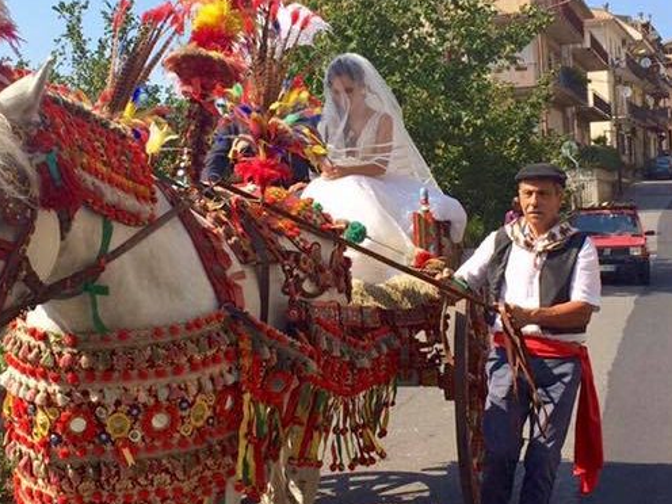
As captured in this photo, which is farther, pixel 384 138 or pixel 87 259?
pixel 384 138

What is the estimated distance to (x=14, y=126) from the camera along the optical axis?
8.47 ft

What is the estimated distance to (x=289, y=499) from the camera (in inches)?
194

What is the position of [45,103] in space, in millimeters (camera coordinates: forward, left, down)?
(2783, 820, -419)

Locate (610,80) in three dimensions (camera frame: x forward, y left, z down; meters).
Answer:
(62.02, -17.22, -10.76)

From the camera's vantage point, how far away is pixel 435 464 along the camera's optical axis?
6632 millimetres

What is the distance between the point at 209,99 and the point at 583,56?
53.1 m

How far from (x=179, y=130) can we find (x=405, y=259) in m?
1.61

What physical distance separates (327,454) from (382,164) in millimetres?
2316

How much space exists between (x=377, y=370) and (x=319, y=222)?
2.52ft

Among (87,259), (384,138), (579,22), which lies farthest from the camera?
(579,22)

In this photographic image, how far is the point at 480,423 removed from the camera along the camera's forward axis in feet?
17.8

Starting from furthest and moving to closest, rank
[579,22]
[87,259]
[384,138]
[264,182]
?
[579,22] > [384,138] > [264,182] > [87,259]

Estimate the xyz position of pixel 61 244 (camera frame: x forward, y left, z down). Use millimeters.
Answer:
(2887, 802, -22)

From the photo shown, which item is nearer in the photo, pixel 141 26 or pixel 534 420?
pixel 141 26

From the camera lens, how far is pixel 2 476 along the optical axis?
18.1 feet

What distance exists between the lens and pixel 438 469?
650cm

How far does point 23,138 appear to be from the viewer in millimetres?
2603

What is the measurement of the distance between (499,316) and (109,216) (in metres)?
2.27

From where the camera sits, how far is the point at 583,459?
499 centimetres

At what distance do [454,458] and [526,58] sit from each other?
115 ft

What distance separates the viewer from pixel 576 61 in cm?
5463

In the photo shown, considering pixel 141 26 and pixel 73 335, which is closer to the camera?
pixel 73 335
